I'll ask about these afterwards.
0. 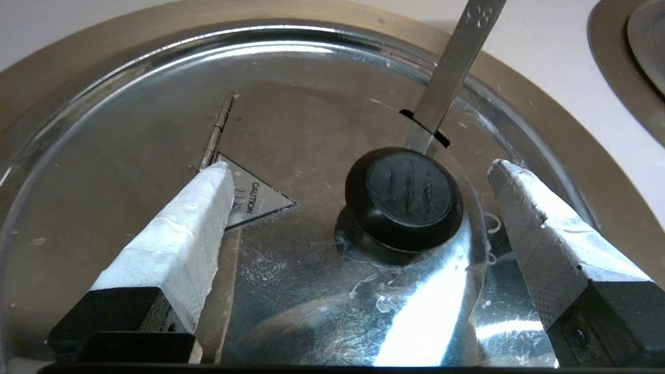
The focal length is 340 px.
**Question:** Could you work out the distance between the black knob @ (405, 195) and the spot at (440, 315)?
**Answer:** About 1.9 inches.

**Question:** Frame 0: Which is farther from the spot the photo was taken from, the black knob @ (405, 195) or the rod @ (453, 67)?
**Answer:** the rod

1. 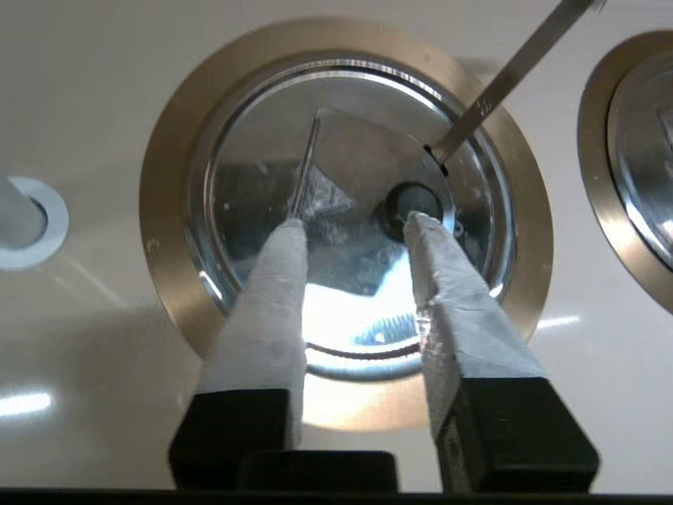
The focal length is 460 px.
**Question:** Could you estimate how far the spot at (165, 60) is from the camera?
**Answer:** Estimated at 13.0 inches.

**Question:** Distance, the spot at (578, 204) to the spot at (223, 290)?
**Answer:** It comes to 11.8 inches.

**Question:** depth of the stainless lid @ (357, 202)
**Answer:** Around 13.3 inches.

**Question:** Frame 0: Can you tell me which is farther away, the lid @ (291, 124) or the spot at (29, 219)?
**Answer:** I think the lid @ (291, 124).

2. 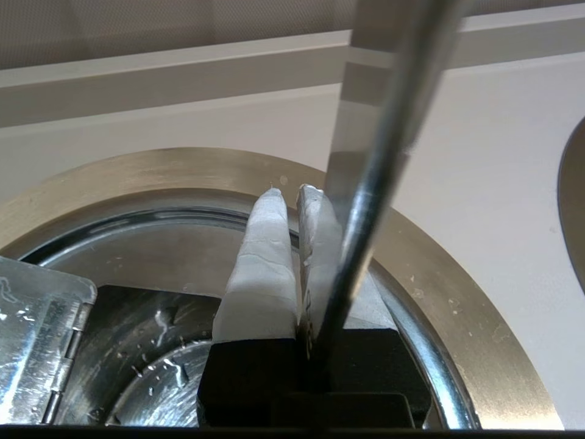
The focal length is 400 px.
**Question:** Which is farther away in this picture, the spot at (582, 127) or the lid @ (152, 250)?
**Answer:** The spot at (582, 127) is more distant.

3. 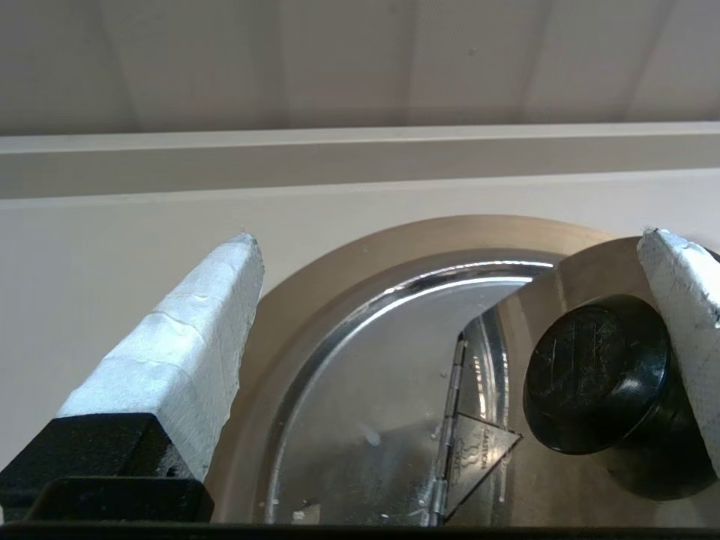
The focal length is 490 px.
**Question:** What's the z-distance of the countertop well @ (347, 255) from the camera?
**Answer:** Close to 9.2 inches.

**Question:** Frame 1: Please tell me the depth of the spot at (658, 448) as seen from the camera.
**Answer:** 13.5 inches from the camera.

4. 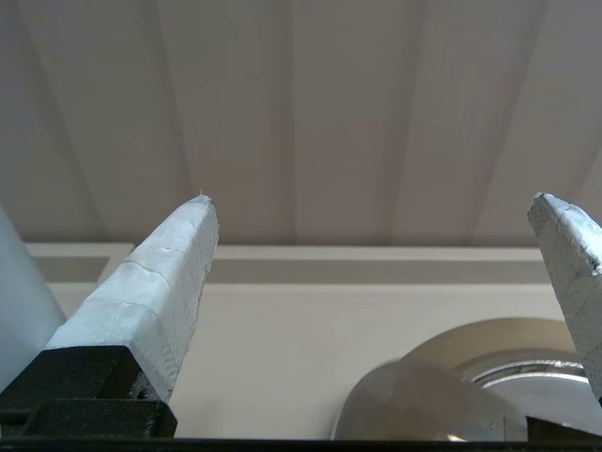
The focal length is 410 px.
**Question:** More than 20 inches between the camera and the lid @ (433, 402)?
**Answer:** no

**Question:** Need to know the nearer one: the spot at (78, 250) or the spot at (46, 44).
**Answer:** The spot at (46, 44) is nearer the lens.

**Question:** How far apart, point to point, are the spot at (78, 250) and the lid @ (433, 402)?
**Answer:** Close to 11.9 inches.

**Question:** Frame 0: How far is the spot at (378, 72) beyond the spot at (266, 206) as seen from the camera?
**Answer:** Roughly 2.2 inches.

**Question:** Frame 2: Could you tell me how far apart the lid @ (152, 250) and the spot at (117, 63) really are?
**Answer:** They're about 5.2 inches apart.

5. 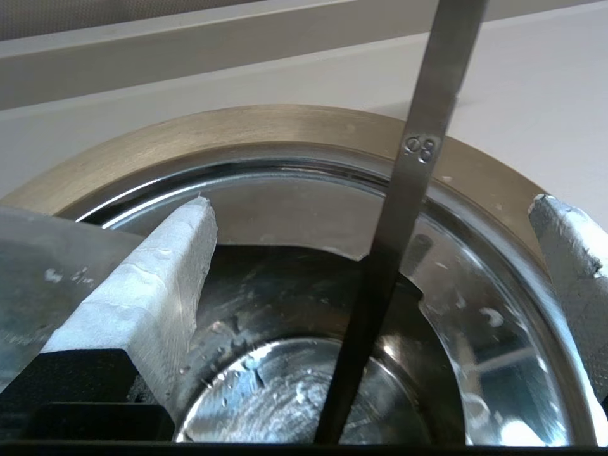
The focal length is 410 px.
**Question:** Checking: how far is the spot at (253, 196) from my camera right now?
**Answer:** I'd say 7.7 inches.

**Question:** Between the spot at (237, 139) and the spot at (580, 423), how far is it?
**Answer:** About 7.3 inches apart.

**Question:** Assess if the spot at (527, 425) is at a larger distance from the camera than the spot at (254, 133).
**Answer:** no

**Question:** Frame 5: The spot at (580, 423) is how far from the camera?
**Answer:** It's 5.0 inches away.

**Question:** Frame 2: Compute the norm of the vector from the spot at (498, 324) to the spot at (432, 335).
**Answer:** roughly 1.3 inches

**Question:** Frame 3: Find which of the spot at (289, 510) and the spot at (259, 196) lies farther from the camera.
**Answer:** The spot at (259, 196).

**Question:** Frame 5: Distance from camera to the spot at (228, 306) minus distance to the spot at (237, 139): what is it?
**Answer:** Looks like -2.0 inches.

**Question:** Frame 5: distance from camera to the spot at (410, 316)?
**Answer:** Somewhere near 6.3 inches.

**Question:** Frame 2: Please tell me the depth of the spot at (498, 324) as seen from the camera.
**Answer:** About 7.5 inches from the camera.

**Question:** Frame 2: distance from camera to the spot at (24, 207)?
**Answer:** 8.0 inches or so.

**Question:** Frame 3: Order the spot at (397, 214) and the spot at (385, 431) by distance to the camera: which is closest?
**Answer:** The spot at (385, 431), it seems.

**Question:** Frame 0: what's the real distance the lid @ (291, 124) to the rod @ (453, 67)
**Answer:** Estimated: 3.2 inches.

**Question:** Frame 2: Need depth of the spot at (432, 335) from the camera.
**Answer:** It's roughly 7.2 inches from the lens.

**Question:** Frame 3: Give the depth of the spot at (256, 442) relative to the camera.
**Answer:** 6.8 inches from the camera.

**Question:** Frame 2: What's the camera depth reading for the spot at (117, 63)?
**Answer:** About 9.6 inches from the camera.

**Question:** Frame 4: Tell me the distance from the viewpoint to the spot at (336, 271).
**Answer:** Roughly 14.0 inches.

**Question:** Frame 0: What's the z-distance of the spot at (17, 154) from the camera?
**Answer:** The depth is 5.3 inches.

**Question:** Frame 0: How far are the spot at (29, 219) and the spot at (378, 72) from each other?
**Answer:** Straight line: 6.9 inches.

